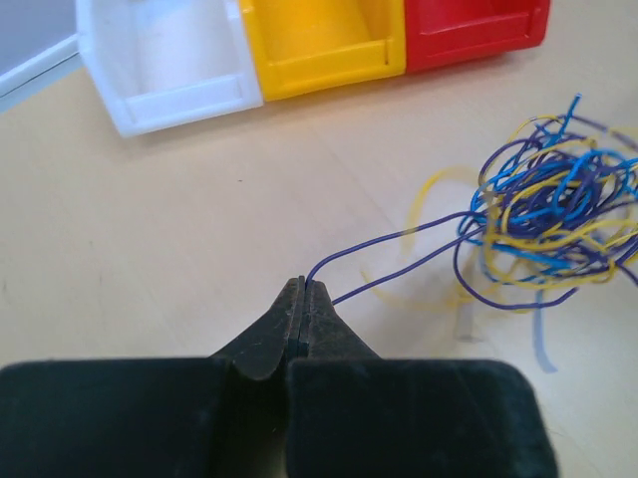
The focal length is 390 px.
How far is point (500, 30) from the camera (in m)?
0.315
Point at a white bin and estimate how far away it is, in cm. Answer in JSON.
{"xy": [169, 62], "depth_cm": 36.4}
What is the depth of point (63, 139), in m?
0.351
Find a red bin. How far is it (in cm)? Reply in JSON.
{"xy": [449, 32], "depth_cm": 30.9}
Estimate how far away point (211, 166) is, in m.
0.337
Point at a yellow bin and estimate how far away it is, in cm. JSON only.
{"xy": [342, 50], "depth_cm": 30.5}
